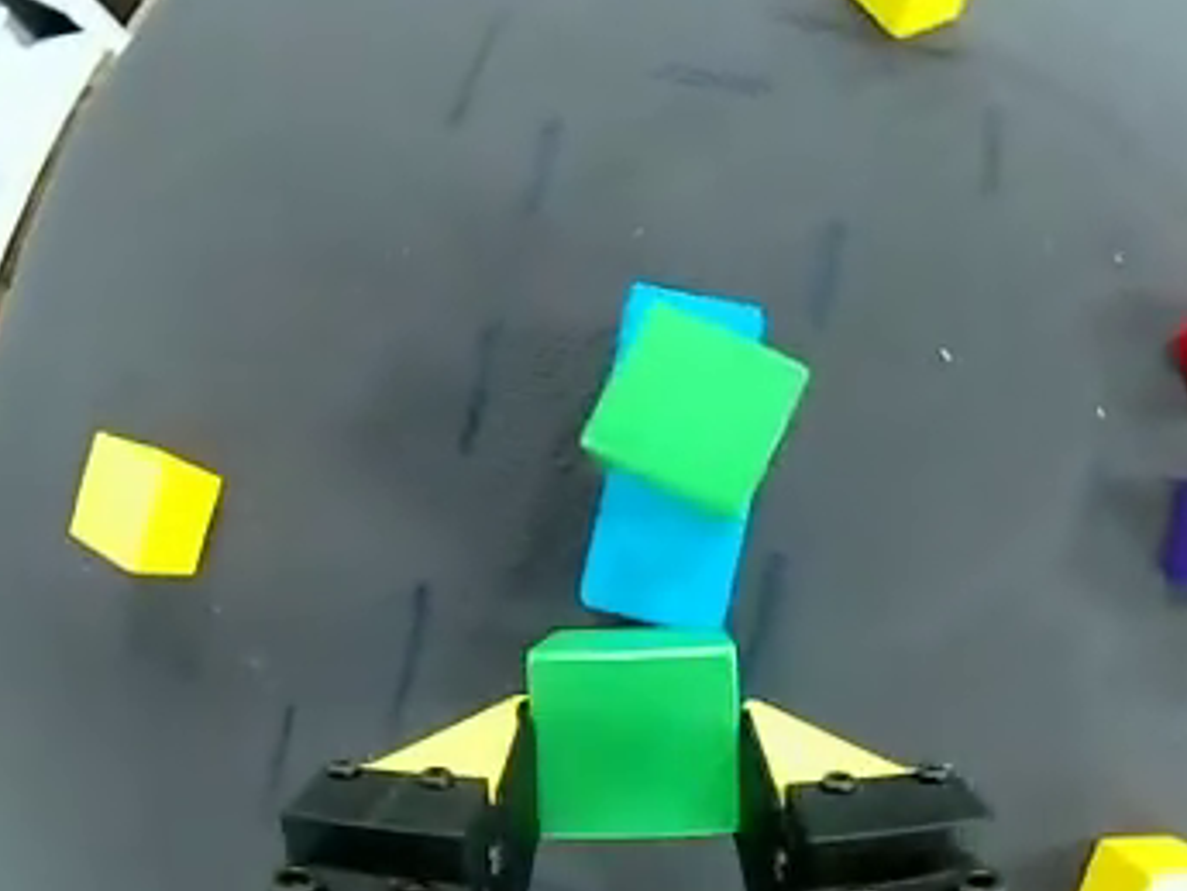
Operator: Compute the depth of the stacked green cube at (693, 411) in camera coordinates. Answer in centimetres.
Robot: I'd say 12.2 centimetres.
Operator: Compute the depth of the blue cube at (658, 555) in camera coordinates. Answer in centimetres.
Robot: I'd say 14.7 centimetres.
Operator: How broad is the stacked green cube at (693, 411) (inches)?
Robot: Maybe 1.2 inches.
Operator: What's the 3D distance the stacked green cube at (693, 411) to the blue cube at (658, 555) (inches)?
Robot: About 1.5 inches, straight-line.
